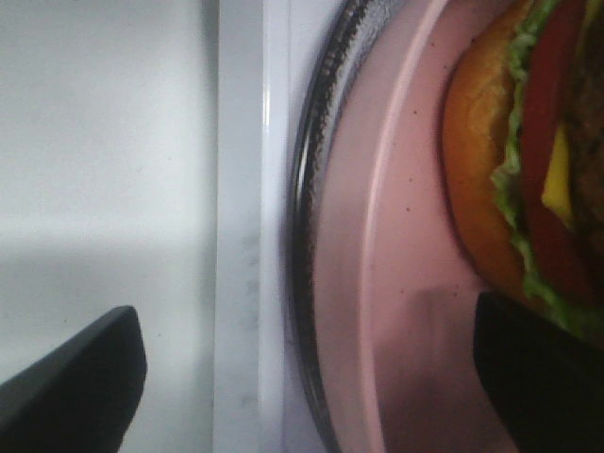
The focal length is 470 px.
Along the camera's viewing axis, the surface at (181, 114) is 16cm out.
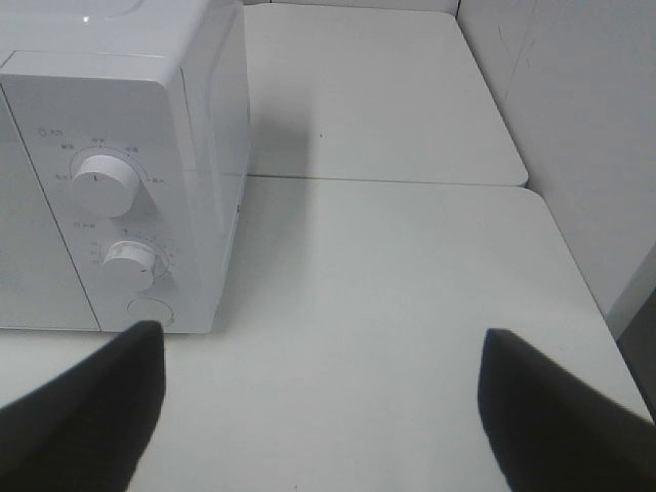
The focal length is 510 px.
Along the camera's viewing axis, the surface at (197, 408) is 41cm out.
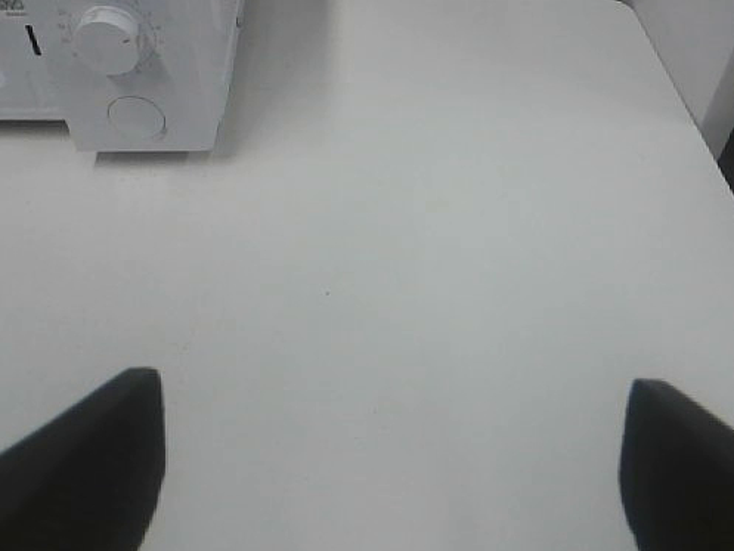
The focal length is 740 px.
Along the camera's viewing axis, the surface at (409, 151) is 54cm out.
